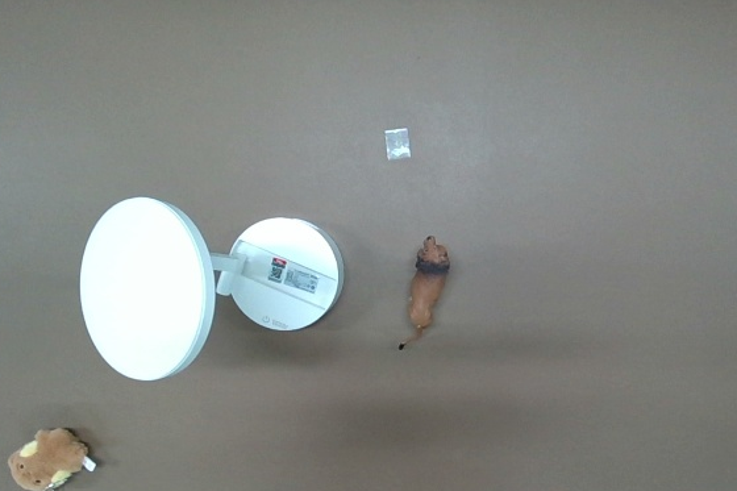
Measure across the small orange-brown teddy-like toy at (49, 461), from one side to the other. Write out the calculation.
True size ~ 5.6 cm
Edge pixels: (32, 442), (65, 479)
Apparent size = sqrt((65 - 32)**2 + (479 - 442)**2) = 50 px
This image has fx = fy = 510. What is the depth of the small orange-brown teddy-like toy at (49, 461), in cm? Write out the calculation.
Distance from the camera = focal length * true size / apparent size = 510 * 5.6 / 50 = 57.1 cm
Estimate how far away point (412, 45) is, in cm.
51.1
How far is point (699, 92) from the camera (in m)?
0.509
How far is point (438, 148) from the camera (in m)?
0.528
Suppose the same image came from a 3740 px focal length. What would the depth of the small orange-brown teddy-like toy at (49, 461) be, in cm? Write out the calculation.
Distance from the camera = focal length * true size / apparent size = 3740 * 5.6 / 50 = 418.9 cm
